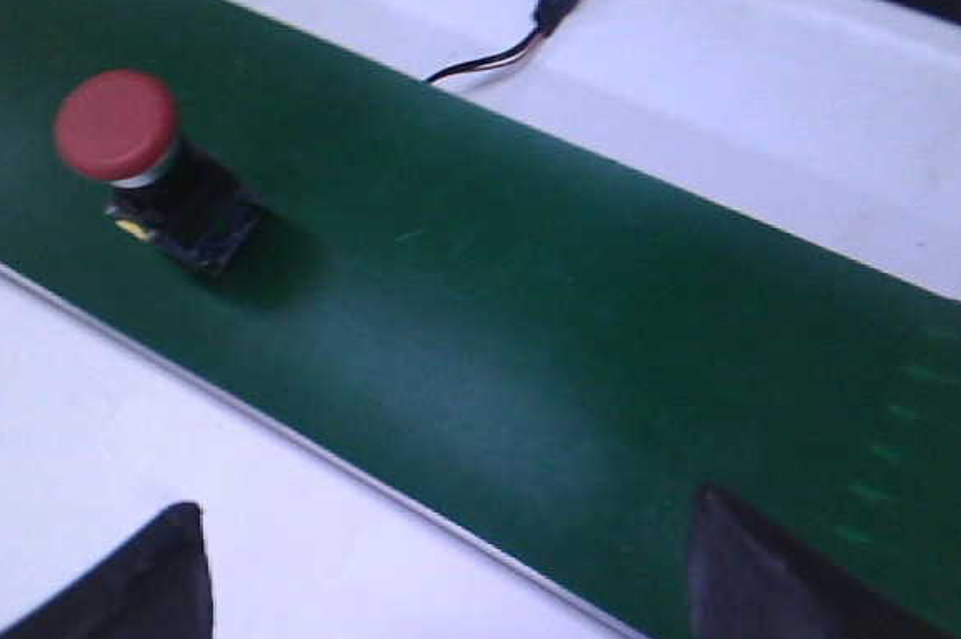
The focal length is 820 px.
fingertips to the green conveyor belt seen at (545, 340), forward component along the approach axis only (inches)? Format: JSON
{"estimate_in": 6.7}
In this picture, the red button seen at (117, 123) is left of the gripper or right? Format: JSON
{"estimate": "left"}
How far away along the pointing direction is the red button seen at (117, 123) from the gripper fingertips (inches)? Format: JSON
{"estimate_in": 6.1}
